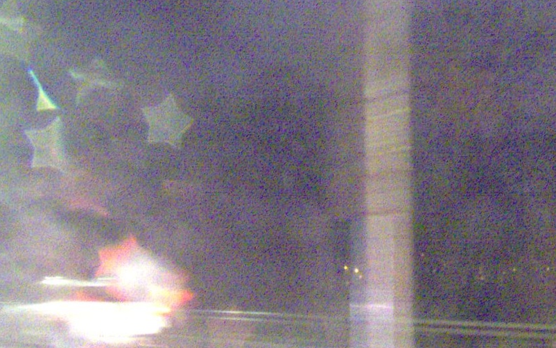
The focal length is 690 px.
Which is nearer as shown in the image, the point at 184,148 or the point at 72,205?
the point at 72,205

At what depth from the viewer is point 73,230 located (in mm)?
41856

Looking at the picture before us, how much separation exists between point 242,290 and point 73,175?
1247cm

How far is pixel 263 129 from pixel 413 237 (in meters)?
27.5

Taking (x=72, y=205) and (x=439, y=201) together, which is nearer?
(x=439, y=201)

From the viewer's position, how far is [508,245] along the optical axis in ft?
62.3

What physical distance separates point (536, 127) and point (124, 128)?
23.1 meters

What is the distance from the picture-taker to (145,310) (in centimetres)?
1195

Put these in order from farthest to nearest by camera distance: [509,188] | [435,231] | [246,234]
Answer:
[246,234] > [509,188] > [435,231]

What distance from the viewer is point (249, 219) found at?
4449cm

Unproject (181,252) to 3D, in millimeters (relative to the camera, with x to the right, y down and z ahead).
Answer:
(-6768, 5539, 51018)

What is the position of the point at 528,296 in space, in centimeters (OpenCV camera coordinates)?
(672, 315, 1768)

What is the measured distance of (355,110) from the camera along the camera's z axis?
4.22 m

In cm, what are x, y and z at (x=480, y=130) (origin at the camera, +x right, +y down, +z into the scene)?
(996, -212, 3348)

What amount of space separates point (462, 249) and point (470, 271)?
2.49ft

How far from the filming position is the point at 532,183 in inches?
1491

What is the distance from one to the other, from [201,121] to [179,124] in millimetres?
2238

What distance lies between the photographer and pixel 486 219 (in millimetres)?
18869

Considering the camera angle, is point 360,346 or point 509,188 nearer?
point 360,346

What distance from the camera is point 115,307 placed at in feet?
39.3

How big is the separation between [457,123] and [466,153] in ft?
5.97

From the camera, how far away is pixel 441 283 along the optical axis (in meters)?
19.3

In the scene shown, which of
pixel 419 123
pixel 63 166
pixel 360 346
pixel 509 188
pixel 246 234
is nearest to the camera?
pixel 360 346
